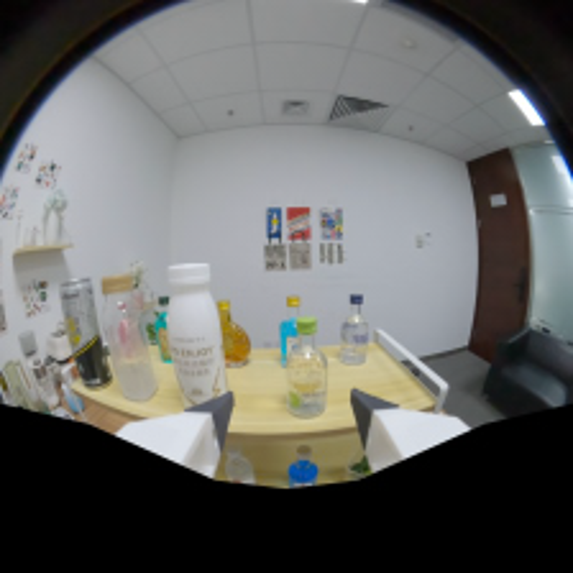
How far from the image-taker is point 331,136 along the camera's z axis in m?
1.816

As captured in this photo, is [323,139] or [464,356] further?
[464,356]

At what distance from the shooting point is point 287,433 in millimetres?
170

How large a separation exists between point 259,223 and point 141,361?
6.073ft

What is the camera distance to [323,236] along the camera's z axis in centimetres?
195.8

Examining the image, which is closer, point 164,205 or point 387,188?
point 164,205

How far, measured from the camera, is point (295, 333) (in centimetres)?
28.3

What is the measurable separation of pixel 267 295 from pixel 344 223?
3.158 ft

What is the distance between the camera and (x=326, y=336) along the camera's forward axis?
2094mm

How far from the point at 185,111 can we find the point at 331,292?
218.1cm

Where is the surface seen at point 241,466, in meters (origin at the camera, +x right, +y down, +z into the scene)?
(-0.057, 0.229, 0.212)

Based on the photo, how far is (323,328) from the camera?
6.827 feet

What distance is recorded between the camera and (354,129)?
1800mm

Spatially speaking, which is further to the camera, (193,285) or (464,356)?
(464,356)

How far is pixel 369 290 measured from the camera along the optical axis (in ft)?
6.703

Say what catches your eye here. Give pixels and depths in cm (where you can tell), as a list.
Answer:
- wooden table (262,400): 22.3 cm
- can (85,331)

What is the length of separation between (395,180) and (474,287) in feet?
5.635

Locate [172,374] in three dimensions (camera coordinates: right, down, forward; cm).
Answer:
(-15.8, 12.1, 26.5)
